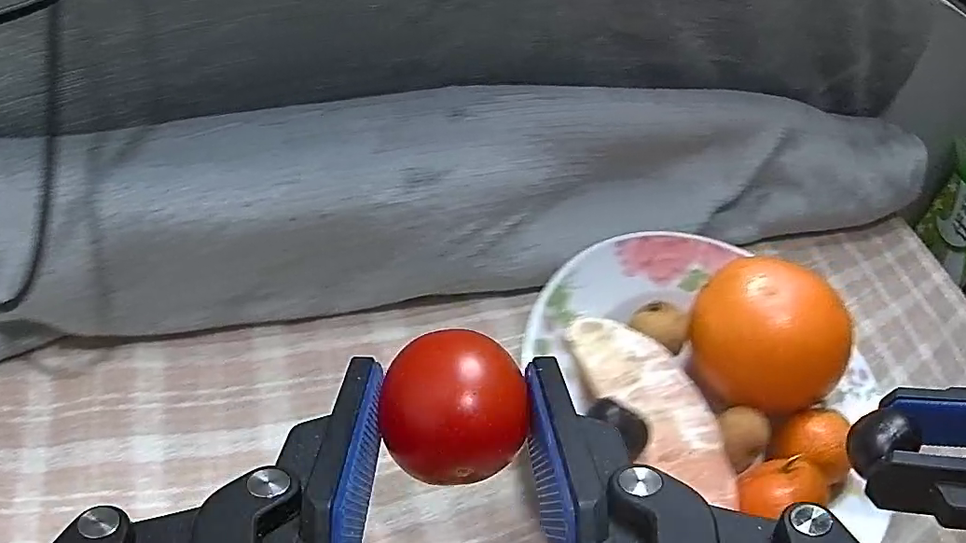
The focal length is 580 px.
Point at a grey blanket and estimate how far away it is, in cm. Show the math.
Pixel: (395, 198)
Opposite edges: (300, 107), (328, 312)
Span in pixels = sqrt((328 - 300)^2 + (312 - 107)^2) = 207 px
True span: about 8.1 cm
Distance = focal length * true span / span in pixels = 580 * 8.1 / 207 = 22.7 cm
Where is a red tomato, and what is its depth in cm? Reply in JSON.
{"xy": [452, 404], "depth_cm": 10.5}
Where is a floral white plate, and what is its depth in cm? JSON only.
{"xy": [623, 273], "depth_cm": 24.5}
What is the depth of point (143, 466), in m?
0.17
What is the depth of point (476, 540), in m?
0.18
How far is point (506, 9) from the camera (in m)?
0.23
